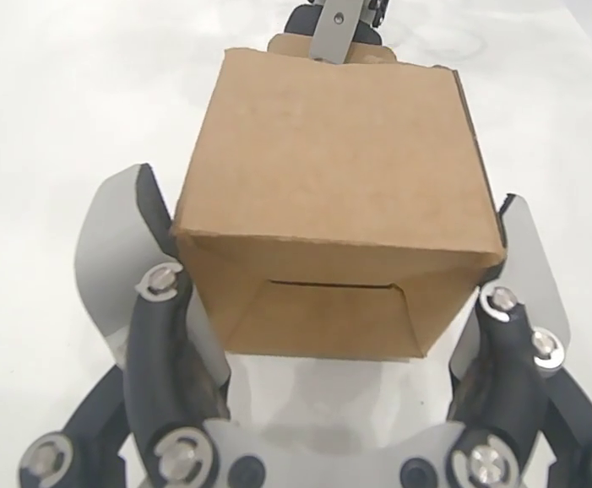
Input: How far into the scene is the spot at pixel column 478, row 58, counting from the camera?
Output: 29.8 centimeters
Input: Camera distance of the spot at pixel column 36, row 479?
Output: 7.4 centimeters
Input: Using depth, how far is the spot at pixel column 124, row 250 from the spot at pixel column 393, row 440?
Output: 11.6 centimeters
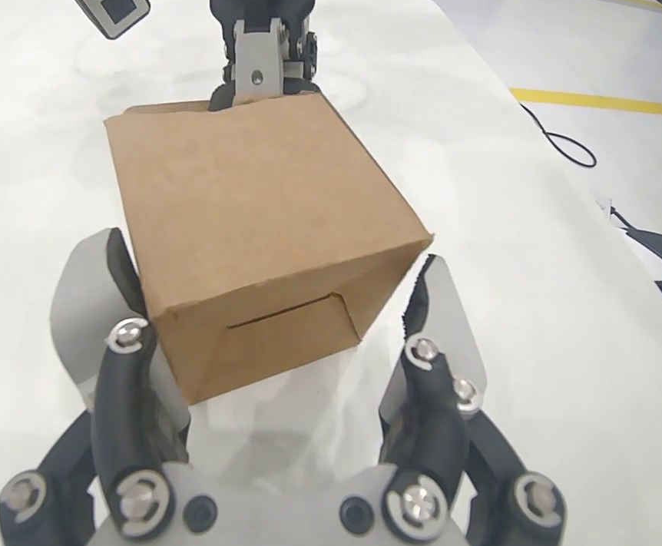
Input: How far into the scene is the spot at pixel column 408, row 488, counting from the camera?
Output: 6.2 centimeters
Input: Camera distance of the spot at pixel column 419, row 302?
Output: 10.9 centimeters
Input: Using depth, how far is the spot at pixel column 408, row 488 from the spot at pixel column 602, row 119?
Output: 204.7 centimeters
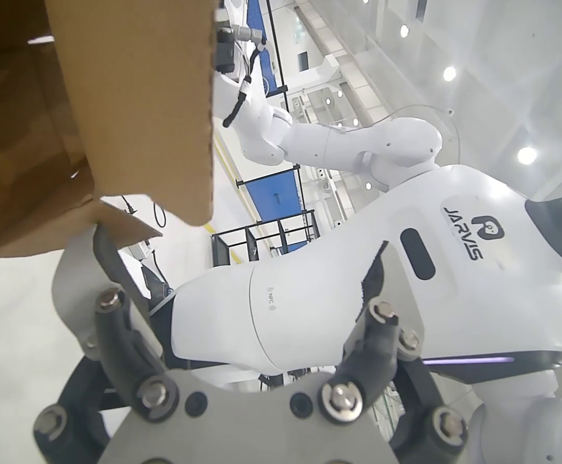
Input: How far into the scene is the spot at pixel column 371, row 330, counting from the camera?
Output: 7.8 centimeters
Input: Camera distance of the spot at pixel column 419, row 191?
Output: 36.1 centimeters
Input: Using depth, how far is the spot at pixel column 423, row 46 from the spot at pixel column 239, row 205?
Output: 393.2 centimeters
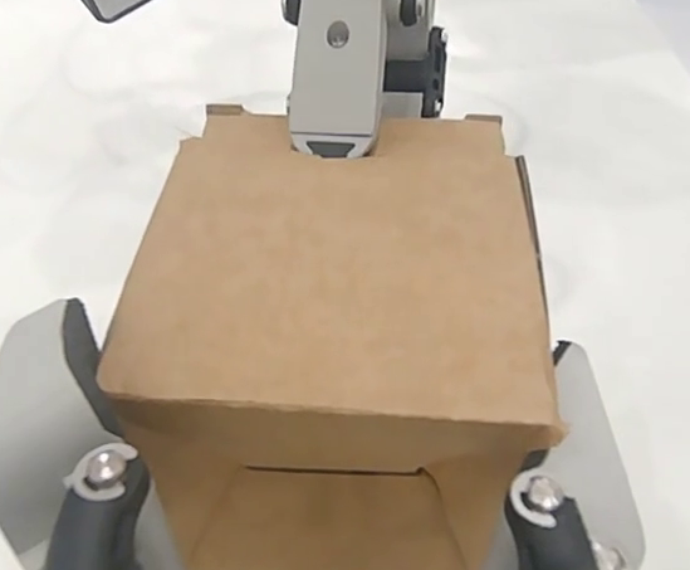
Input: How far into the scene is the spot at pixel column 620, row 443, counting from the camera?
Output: 19.9 centimeters
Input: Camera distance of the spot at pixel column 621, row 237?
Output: 27.9 centimeters
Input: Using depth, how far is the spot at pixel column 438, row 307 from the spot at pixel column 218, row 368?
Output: 4.2 centimeters
